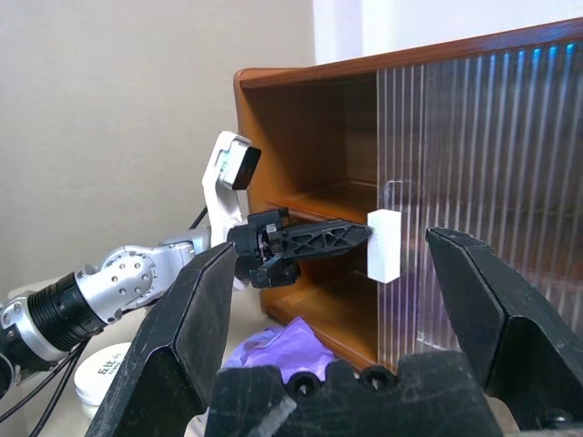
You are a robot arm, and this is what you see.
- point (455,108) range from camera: 9.4 in.
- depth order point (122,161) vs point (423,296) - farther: Point (122,161).
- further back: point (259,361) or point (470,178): Point (259,361).
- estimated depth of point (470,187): 9.6 in.
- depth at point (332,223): 10.9 in.
